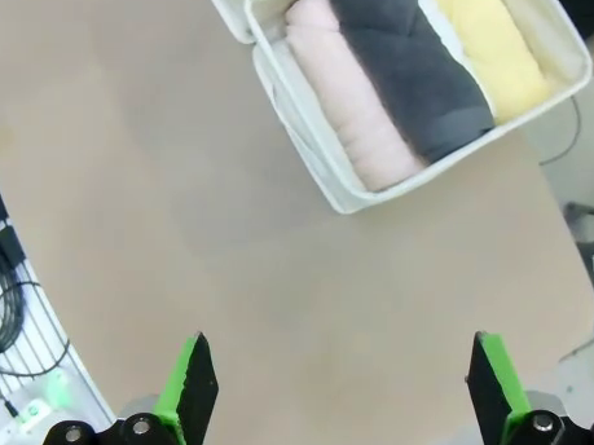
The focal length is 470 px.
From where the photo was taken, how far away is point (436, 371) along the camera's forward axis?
516mm

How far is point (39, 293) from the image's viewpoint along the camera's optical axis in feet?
2.14

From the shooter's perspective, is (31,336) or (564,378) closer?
(31,336)

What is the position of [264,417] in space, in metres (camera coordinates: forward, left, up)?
(0.512, 0.040, -0.225)

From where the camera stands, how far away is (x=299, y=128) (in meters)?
0.42

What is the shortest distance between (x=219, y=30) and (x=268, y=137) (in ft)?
0.47

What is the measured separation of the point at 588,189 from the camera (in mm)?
1438

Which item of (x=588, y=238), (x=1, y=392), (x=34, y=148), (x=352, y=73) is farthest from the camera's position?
(x=588, y=238)

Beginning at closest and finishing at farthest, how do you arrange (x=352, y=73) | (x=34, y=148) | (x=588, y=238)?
(x=352, y=73) → (x=34, y=148) → (x=588, y=238)

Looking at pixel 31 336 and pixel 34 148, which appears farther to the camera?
pixel 31 336

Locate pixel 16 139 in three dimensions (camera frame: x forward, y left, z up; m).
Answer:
(0.508, 0.351, 0.102)

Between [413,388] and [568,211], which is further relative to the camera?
[568,211]

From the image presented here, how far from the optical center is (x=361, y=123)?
44.3 cm

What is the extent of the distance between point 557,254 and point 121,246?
521 mm

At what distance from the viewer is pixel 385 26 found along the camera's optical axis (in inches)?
14.77

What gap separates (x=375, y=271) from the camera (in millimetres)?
514

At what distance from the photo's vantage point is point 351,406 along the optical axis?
0.51m

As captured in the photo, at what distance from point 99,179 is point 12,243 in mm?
267

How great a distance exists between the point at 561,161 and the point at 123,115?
1.45m

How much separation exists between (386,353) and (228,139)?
0.982 feet

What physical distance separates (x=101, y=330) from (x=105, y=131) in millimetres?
230

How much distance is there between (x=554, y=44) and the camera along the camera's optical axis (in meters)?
0.41

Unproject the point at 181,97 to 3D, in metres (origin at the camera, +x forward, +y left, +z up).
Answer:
(0.510, 0.132, 0.141)
